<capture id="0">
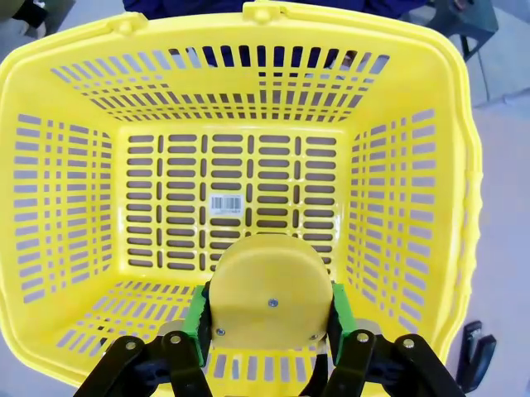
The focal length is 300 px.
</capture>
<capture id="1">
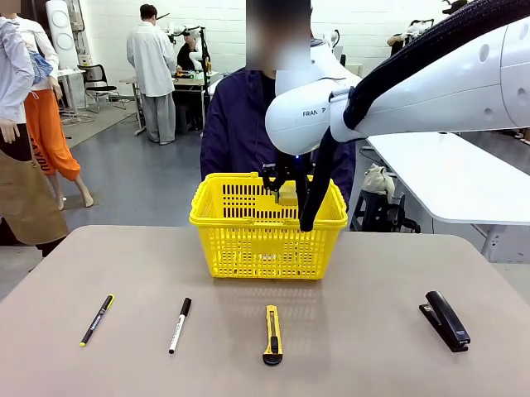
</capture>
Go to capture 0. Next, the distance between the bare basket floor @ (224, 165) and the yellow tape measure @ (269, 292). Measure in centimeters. 23.7
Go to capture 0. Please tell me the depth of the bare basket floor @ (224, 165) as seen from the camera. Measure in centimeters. 33.8
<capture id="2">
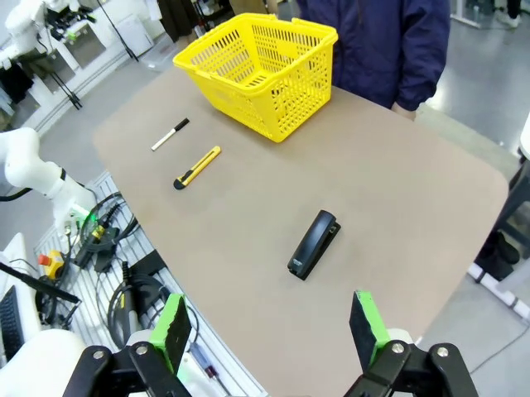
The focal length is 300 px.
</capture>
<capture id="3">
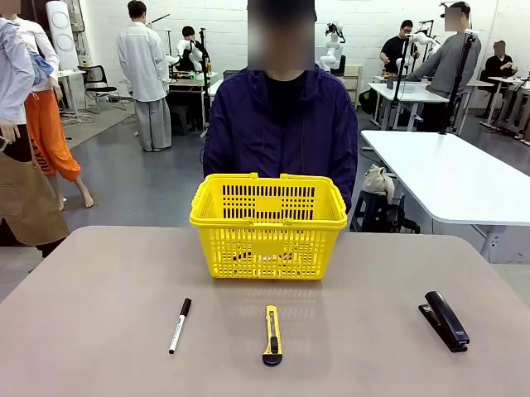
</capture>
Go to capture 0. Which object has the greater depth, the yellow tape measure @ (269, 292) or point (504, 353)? point (504, 353)
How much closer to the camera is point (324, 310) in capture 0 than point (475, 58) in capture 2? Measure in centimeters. 180.7
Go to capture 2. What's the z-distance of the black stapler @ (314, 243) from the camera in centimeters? 48.1
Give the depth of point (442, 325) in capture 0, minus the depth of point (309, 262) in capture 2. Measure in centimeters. -31.7
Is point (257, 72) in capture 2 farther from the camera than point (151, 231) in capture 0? Yes
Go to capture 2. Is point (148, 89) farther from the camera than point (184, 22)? No
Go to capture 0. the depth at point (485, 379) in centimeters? 36.4
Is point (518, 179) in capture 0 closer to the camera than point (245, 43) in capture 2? Yes
